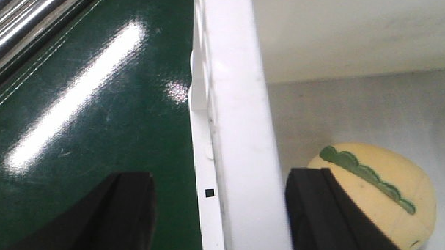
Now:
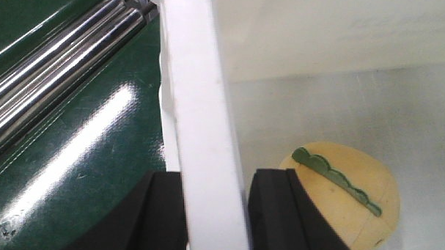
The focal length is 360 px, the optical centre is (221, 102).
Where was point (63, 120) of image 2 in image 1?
[41, 75]
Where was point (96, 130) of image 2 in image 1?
[85, 89]
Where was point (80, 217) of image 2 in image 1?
[64, 208]
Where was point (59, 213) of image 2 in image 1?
[37, 202]
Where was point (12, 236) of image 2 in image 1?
out of view
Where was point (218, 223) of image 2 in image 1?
moved
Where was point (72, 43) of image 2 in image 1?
out of view
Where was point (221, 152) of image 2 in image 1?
moved
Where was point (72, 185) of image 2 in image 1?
[53, 165]
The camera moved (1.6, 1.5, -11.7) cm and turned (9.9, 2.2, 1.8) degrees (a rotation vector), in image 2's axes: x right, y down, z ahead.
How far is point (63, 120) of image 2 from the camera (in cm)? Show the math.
Match in image 1: (41, 75)
Lens distortion: small
Corrected for the turn = (41, 75) rotated by (-9.9, -2.2, -1.8) degrees = (23, 143)
Parallax in x = 23 − 63 = -40 px
Pixels from centre = 23 − 221 = -198 px
Depth = (focal length × move right − pixels from centre × move ahead) ÷ parallax = (360 × 1.6 − (-198) × (-11.7)) ÷ (-40) = (576 − 2316.6) ÷ (-40) = -1740.6 ÷ (-40) = 43.5 cm
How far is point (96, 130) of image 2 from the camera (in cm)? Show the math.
Match in image 1: (85, 89)
Lens distortion: small
Corrected for the turn = (85, 89) rotated by (-9.9, -2.2, -1.8) degrees = (68, 156)
Parallax in x = 68 − 96 = -28 px
Pixels from centre = 68 − 221 = -153 px
Depth = (focal length × move right − pixels from centre × move ahead) ÷ parallax = (360 × 1.6 − (-153) × (-11.7)) ÷ (-28) = (576 − 1790.1) ÷ (-28) = -1214.1 ÷ (-28) = 43.4 cm
